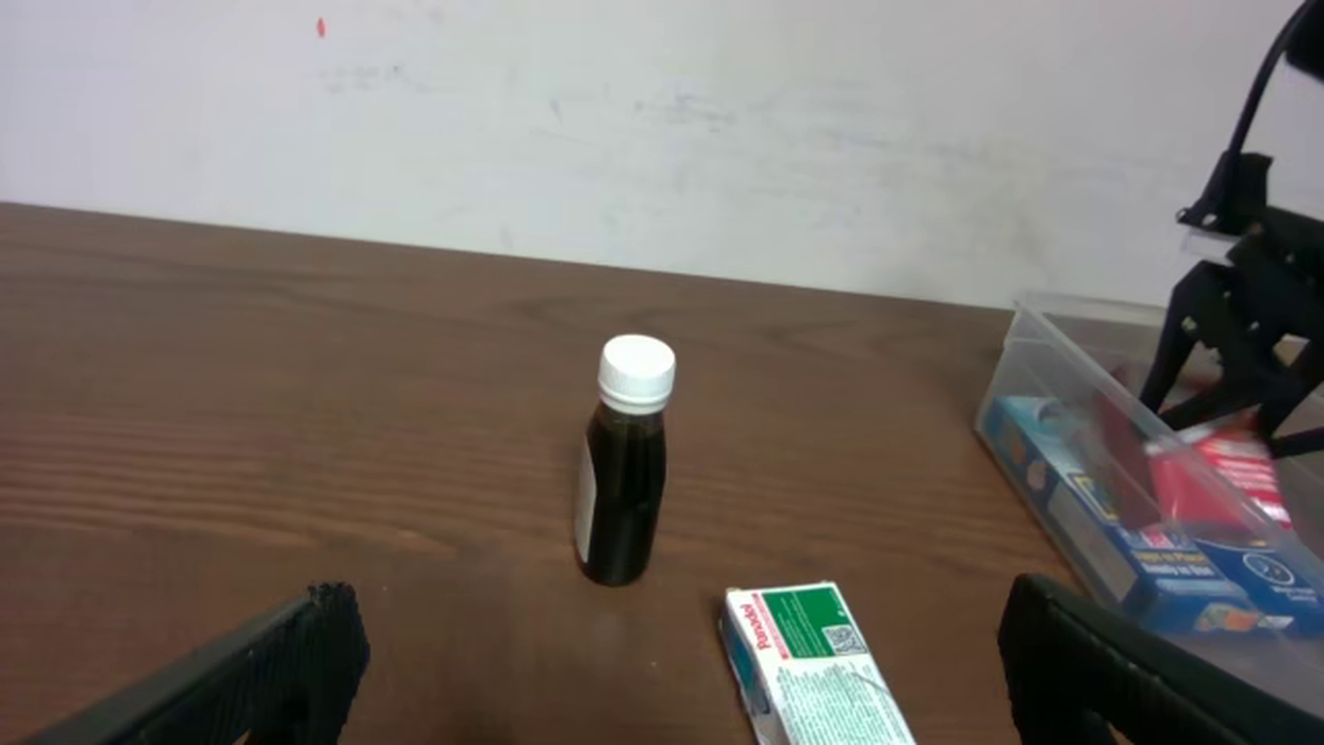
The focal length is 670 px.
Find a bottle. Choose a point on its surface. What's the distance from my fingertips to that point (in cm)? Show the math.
Where the fingertips would meet: pixel (657, 612), depth ≈ 9.5 cm
Bottle: pixel (627, 460), depth ≈ 27.6 cm
Ahead = object depth - fingertip depth = 27.6 - 9.5 = 18.1 cm
Right of the fingertips ≈ -1.4 cm
Down from the fingertips ≈ 0.1 cm
Distance = sqrt(ahead^2 + right^2 + down^2) = sqrt(18.1^2 + (-1.4)^2 + 0.1^2) = 18.2 cm
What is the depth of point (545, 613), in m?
0.29
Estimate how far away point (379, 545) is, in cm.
31.1
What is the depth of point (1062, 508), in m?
0.38
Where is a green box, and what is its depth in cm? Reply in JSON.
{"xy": [816, 661], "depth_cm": 25.5}
